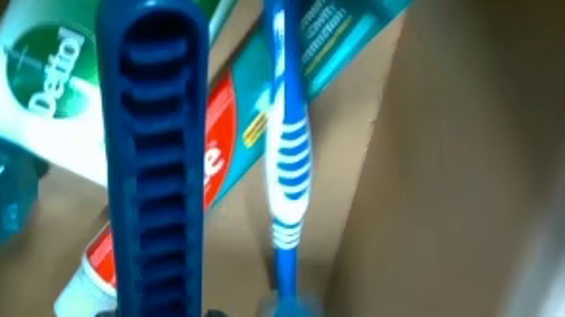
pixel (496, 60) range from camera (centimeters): 14.1
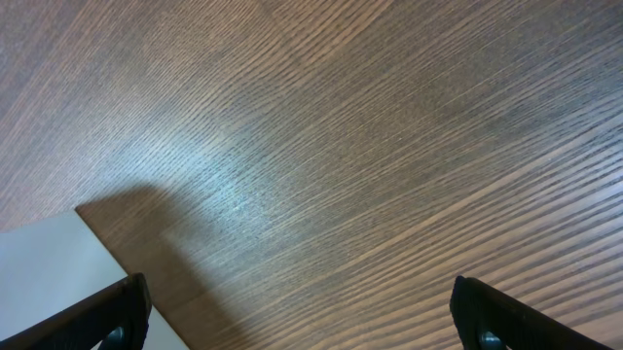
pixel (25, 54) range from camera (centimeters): 26.1
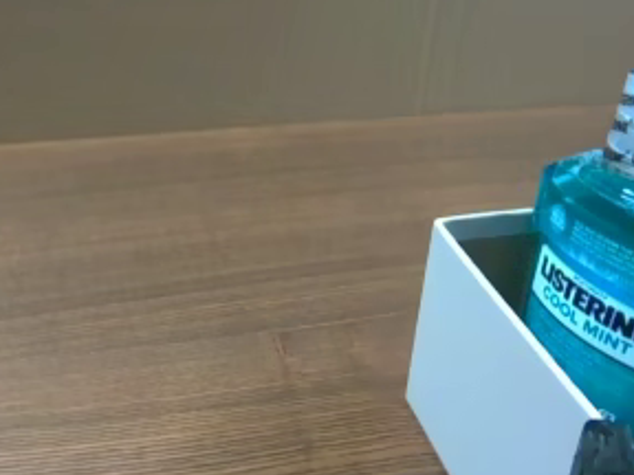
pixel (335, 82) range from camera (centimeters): 61.8
